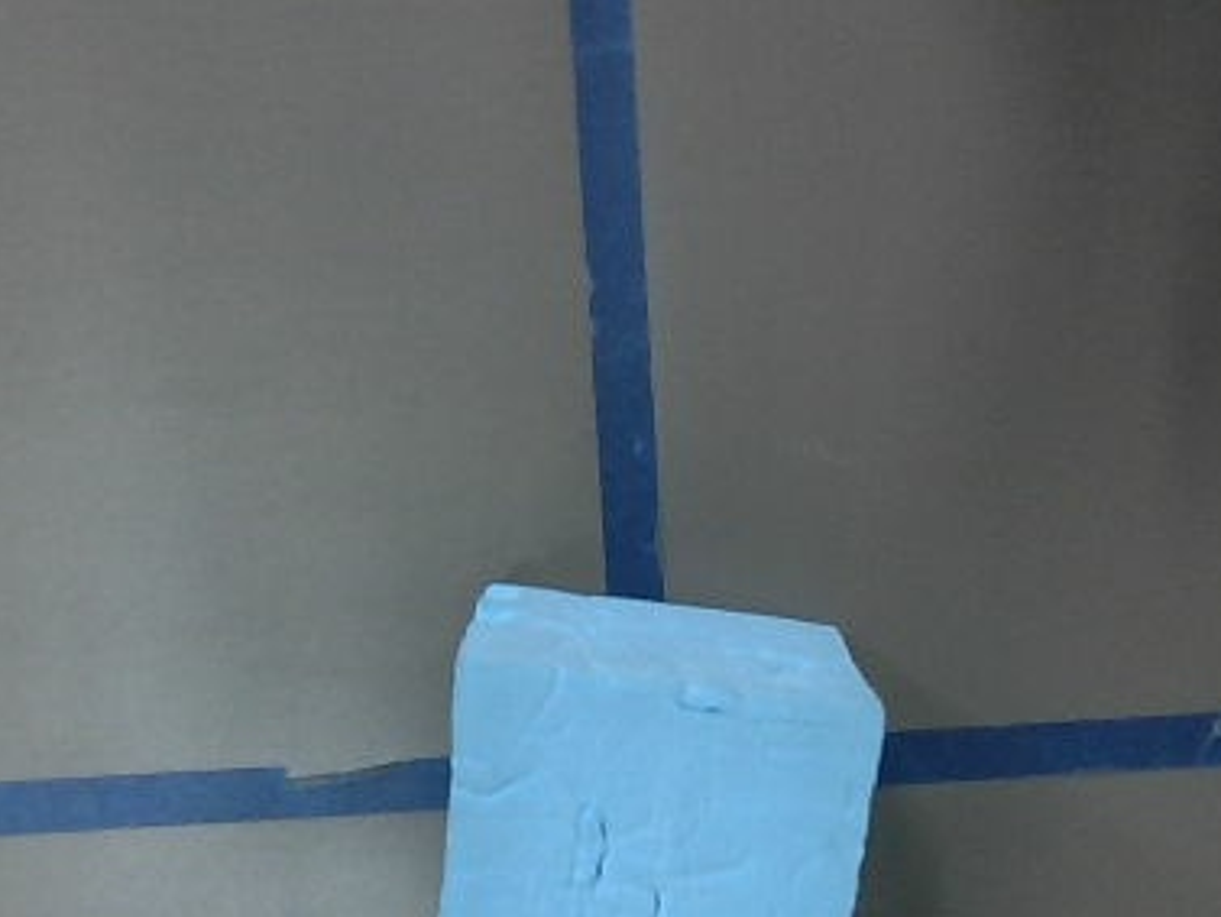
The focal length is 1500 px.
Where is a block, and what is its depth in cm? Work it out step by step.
Pixel: (665, 766)
Edges: (450, 819), (855, 870)
Span in pixels = √((855 - 450)² + (870 - 819)²) = 408 px
True span ≈ 5.6 cm
Depth = focal length × true span / span in pixels = 1500 × 5.6 / 408 = 20.6 cm
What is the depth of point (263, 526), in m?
0.256
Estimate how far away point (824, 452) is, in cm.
25.2
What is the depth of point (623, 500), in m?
0.254
